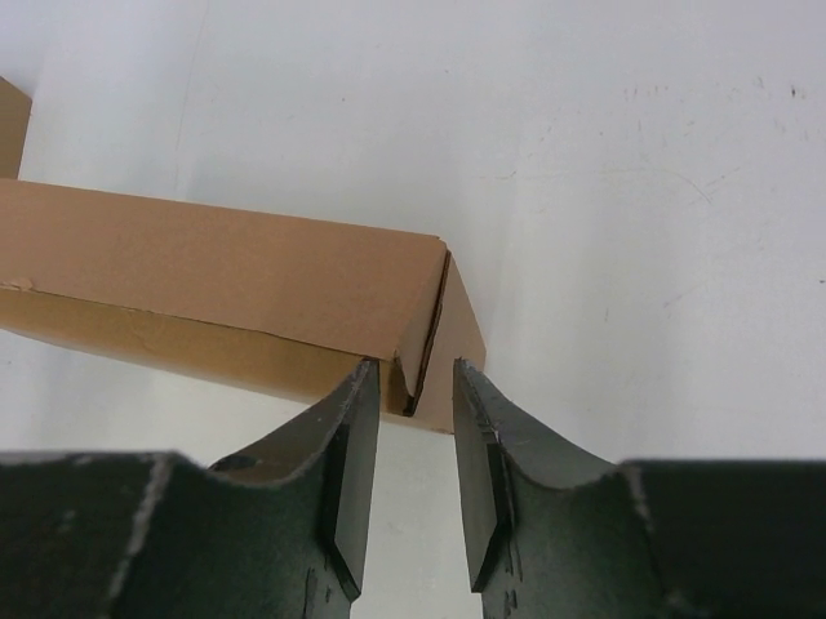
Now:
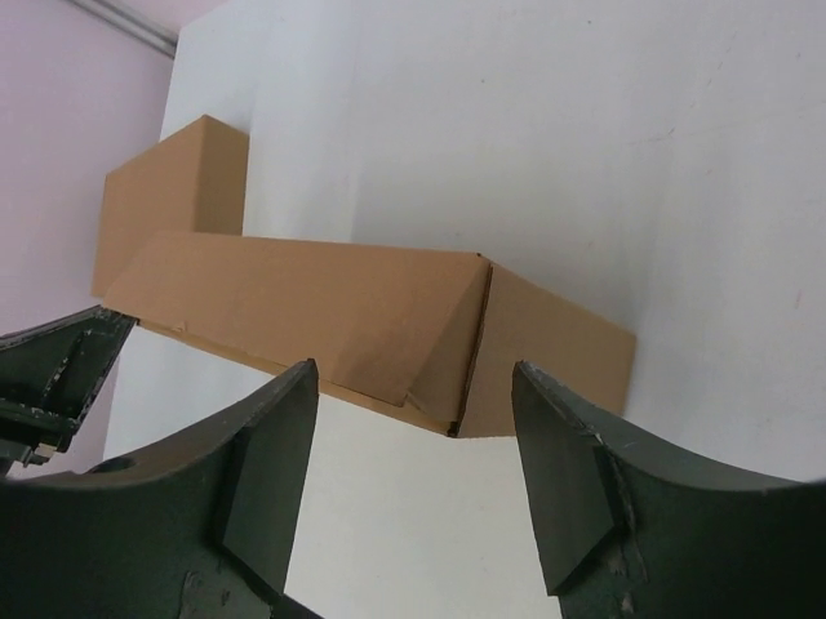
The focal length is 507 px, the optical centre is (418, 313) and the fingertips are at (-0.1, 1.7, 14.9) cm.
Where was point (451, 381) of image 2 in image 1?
[416, 354]
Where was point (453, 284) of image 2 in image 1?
[420, 259]
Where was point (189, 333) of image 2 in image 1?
[37, 292]
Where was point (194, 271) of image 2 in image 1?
[27, 218]
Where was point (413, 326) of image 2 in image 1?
[384, 292]
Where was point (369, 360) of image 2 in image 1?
[338, 319]
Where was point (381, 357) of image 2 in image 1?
[352, 317]
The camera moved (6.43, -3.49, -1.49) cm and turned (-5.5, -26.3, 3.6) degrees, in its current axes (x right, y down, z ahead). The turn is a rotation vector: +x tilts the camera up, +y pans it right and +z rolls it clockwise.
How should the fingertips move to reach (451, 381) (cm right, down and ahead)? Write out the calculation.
In image 1: (416, 354)
Lens distortion: small
With the camera's turn undone = (416, 354) rotated by (5.5, 26.3, -3.6) degrees = (667, 298)
Shift in x = 667 - 451 = 216 px
Pixels from centre = 667 - 418 = 249 px
Depth = (focal length * move right - pixels from centre * move ahead) / shift = (507 * 6.43 - 249 * (-1.49)) / 216 = (3260.01 - (-371.01)) / 216 = 3631.02 / 216 = 16.8 cm
Right of the camera = (x - centre x) * depth / focal length = (451 - 418) * 16.8 / 507 = 1.1 cm
Down from the camera = (y - centre y) * depth / focal length = (381 - 313) * 16.8 / 507 = 2.3 cm
From the fingertips = (right, down, depth) - fingertips = (1.1, 2.3, 16.8) - (-0.1, 1.7, 14.9) = (1.2, 0.6, 1.9) cm
Between the fingers? no
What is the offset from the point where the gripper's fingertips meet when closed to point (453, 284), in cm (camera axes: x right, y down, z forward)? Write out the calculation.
In image 1: (420, 259)
Lens distortion: small
With the camera's turn undone = (420, 259) rotated by (5.5, 26.3, -3.6) degrees = (667, 191)
Shift in x = 667 - 453 = 214 px
Pixels from centre = 667 - 418 = 249 px
Depth = (focal length * move right - pixels from centre * move ahead) / shift = (507 * 6.43 - 249 * (-1.49)) / 214 = (3260.01 - (-371.01)) / 214 = 3631.02 / 214 = 17.0 cm
Right of the camera = (x - centre x) * depth / focal length = (453 - 418) * 17.0 / 507 = 1.2 cm
Down from the camera = (y - centre y) * depth / focal length = (284 - 313) * 17.0 / 507 = -1.0 cm
From the fingertips = (right, down, depth) - fingertips = (1.2, -1.0, 17.0) - (-0.1, 1.7, 14.9) = (1.3, -2.7, 2.1) cm
Between the fingers? no
